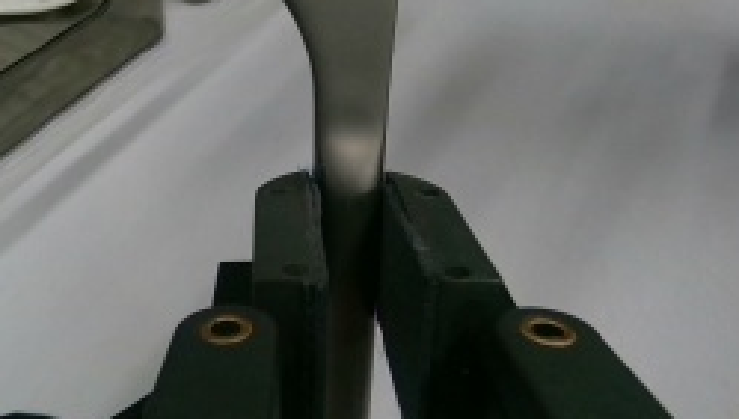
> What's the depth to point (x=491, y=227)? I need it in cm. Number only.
23
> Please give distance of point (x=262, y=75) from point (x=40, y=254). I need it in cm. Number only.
12
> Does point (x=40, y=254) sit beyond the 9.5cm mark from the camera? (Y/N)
Y
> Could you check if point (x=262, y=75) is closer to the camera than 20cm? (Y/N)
N
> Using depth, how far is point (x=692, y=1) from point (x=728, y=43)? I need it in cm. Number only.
4
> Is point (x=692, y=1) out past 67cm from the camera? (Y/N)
N
